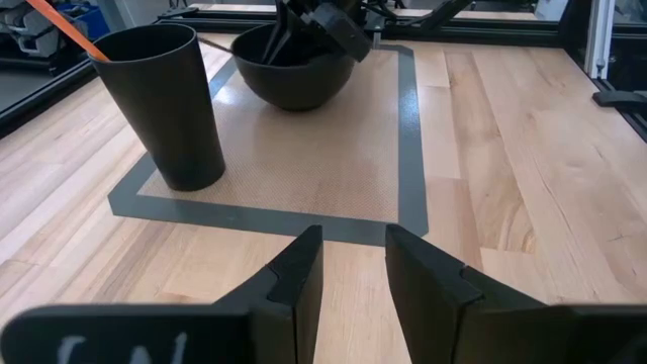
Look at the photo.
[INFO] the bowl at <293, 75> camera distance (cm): 34.1
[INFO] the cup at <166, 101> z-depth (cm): 24.5
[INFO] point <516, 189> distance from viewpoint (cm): 31.2
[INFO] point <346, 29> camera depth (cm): 28.8
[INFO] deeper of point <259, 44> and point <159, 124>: point <259, 44>
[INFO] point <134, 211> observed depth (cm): 29.8
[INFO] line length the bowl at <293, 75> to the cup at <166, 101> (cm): 13.9
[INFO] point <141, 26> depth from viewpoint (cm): 27.0
